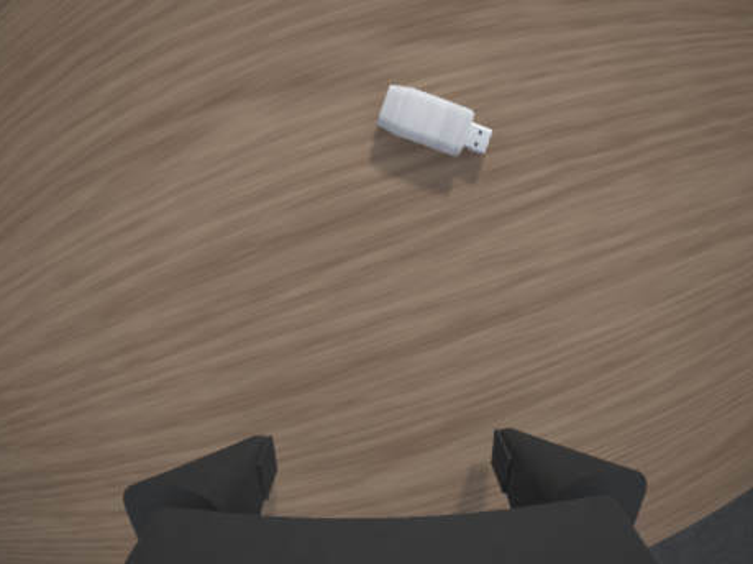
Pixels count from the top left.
the plug left or right of hand: right
Cam view up-or-down from the tool axis for the plug: up
tool-frame move to the surface at 292,133 (centimetres): left: 2.7, up: 10.0, forward: 0.6
L/R offset from the jaws to the surface at 691,236 (centimetres): right: 11.1
the surface at 691,236 ahead of fingertips along the tool axis (centimetres): 0.8
